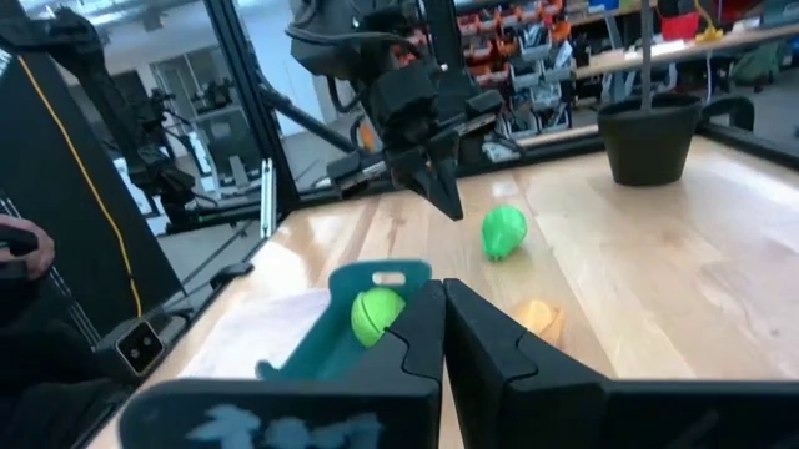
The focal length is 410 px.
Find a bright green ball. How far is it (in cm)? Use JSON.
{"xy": [503, 231], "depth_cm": 43.6}
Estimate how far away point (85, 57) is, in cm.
68.2
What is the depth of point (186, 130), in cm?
353.4
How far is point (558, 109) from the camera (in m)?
2.179
